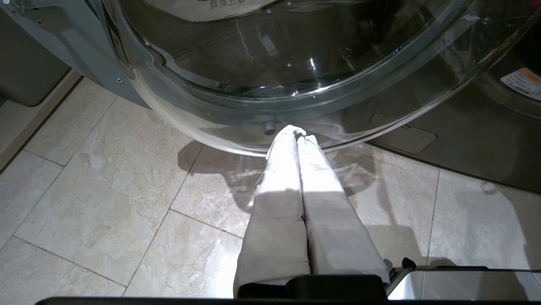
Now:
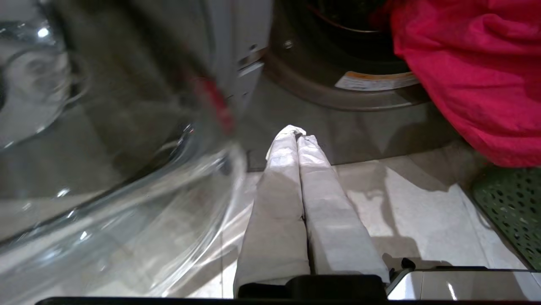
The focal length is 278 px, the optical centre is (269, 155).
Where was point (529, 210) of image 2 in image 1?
out of view
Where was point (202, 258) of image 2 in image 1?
hidden
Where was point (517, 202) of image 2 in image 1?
out of view
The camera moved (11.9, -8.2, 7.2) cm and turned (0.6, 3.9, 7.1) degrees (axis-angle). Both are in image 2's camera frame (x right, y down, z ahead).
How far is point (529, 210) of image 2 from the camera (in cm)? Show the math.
In image 1: out of view, so can't triangulate
Estimated depth ≈ 60.4 cm
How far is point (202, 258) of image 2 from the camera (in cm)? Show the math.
In image 1: hidden, so can't triangulate
Estimated depth ≈ 67.6 cm
